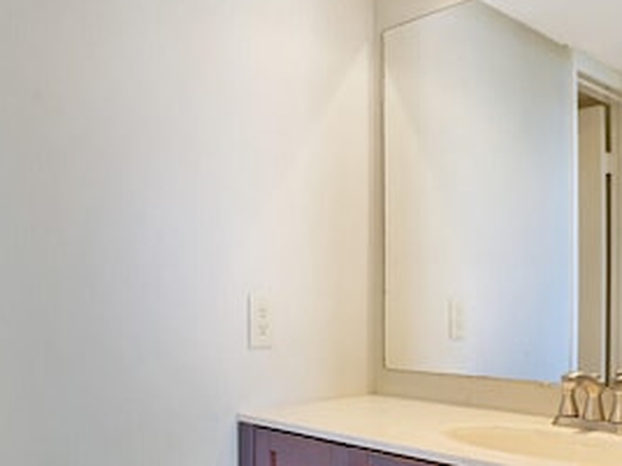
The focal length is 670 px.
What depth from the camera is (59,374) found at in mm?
1319

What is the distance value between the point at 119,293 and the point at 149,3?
67 centimetres

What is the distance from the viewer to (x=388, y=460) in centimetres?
133

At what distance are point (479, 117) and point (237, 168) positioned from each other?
0.74m

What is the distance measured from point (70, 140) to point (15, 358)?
1.55 feet

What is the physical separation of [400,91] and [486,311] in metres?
0.69

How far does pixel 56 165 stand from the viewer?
136 centimetres

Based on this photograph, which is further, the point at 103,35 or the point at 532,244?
the point at 532,244

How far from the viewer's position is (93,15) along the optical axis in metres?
1.46

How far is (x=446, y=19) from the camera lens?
2016 millimetres

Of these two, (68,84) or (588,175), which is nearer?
(68,84)

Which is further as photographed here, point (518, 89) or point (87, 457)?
point (518, 89)

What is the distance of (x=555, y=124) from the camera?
1.88 metres

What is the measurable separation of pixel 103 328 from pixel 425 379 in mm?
980

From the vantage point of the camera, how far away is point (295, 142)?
187cm

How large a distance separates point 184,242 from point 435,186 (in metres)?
0.82

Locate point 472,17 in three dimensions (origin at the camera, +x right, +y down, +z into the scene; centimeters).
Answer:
(42, -57, 198)

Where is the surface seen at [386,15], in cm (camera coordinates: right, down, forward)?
(20, -63, 213)

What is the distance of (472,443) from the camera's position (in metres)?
1.50

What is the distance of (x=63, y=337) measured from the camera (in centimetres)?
133

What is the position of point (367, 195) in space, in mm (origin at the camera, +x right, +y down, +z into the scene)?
(157, -101, 2086)
